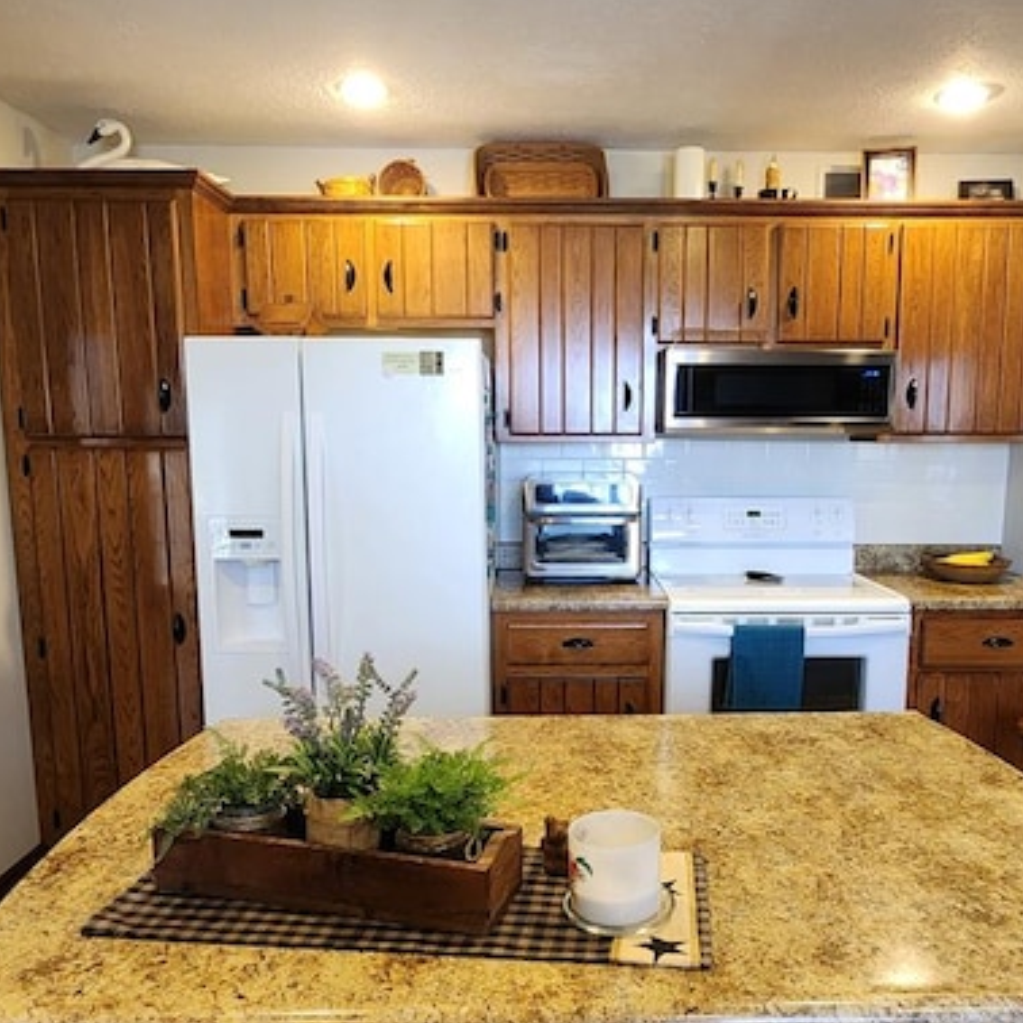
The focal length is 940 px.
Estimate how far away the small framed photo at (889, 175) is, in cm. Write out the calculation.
Edges: (889, 148), (889, 202)
Actual size ≈ 18.9 cm
Size in the image = 202 − 148 = 54 px
Distance from the camera = focal length × actual size / size in the image = 940 × 18.9 / 54 = 329.0 cm
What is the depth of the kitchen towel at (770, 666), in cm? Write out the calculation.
Edges: (767, 620), (767, 712)
Actual size ≈ 29.8 cm
Size in the image = 712 − 620 = 92 px
Distance from the camera = focal length × actual size / size in the image = 940 × 29.8 / 92 = 304.5 cm
